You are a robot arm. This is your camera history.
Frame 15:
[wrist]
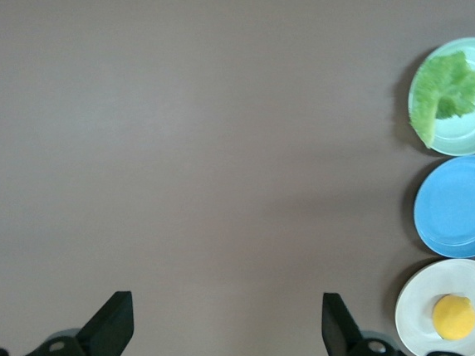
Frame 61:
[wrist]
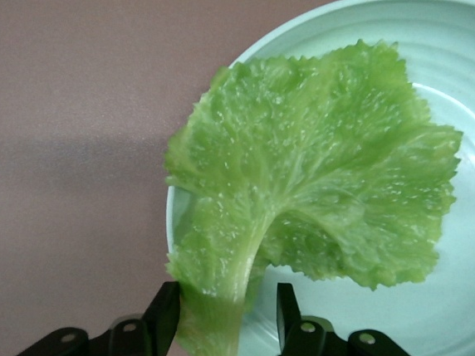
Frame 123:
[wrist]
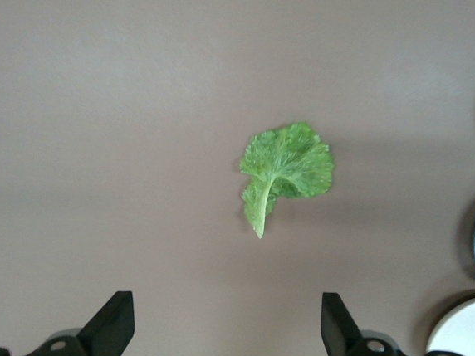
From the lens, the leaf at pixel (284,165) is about 17.9 inches away.
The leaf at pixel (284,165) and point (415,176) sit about 8.0 inches from each other.
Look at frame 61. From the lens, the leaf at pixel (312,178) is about 5.3 inches away.
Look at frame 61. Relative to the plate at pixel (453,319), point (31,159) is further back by 1.5 inches.
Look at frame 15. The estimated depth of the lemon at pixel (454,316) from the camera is 23.1 inches.
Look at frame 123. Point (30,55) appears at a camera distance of 17.6 inches.
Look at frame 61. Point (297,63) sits 5.3 inches from the camera.
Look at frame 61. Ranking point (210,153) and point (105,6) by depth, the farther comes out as point (105,6).
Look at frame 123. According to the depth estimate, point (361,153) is 18.4 inches from the camera.
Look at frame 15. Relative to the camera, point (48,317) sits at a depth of 25.1 inches.
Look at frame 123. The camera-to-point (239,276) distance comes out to 20.3 inches.
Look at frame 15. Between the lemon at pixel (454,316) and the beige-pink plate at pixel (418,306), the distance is 2.5 inches.
